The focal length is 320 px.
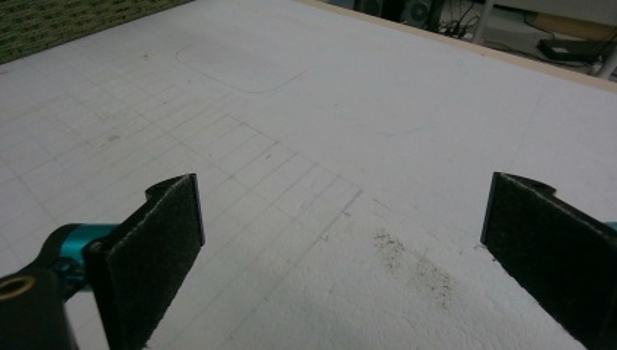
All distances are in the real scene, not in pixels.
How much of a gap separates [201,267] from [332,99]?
187 millimetres

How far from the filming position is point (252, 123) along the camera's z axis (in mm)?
267

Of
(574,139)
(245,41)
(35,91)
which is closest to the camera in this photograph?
(574,139)

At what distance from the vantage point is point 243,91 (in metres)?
0.301

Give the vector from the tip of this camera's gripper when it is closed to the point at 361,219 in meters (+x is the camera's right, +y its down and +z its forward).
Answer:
(0.025, 0.022, 0.086)

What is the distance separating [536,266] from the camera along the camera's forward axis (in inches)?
3.04

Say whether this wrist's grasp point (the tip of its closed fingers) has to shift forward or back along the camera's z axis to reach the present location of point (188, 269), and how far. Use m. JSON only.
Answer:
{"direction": "back", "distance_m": 0.026}

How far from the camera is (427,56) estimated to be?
356 mm

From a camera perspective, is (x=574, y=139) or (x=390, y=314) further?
(x=574, y=139)

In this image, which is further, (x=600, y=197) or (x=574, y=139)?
(x=574, y=139)

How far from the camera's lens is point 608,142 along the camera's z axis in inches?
9.99

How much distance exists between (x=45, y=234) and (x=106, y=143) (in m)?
0.084

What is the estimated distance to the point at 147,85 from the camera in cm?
30.7

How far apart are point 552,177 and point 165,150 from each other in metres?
0.286

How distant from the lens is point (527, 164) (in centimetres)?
23.5

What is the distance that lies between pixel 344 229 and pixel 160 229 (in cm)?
13.5

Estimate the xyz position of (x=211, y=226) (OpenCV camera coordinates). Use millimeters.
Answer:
(-59, 32, 194)

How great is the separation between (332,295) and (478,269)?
3.30 inches

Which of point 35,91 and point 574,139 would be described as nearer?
point 574,139

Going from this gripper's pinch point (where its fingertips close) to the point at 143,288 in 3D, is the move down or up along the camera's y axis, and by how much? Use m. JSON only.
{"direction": "down", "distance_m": 0.017}

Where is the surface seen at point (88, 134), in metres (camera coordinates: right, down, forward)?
(-0.179, -0.032, 0.255)

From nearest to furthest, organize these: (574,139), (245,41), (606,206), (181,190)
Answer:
(181,190)
(606,206)
(574,139)
(245,41)

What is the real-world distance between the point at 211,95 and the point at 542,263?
28.1 centimetres

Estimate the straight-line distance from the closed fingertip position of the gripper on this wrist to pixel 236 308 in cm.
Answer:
9.0

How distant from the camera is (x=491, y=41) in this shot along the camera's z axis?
1881 mm

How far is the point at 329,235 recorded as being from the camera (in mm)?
191

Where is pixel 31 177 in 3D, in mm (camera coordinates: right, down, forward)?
(-196, 2, 222)
